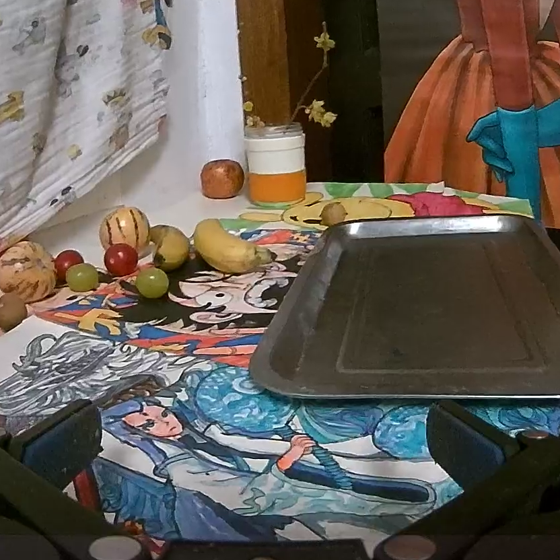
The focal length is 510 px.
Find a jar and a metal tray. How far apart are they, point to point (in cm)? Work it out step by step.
Jar: pixel (274, 148), depth ≈ 65.4 cm
Metal tray: pixel (416, 306), depth ≈ 33.5 cm
Gap across the image ≈ 21.4 cm
Depth gap = 65.4 - 33.5 = 31.9 cm
Total distance = √(gap across the image² + depth gap²) = √(21.4² + 31.9²) = 38.4 cm
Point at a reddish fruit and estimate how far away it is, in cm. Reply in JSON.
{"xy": [121, 258], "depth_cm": 44.2}
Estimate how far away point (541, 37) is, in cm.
71.3
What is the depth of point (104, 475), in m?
0.189
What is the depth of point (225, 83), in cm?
76.5
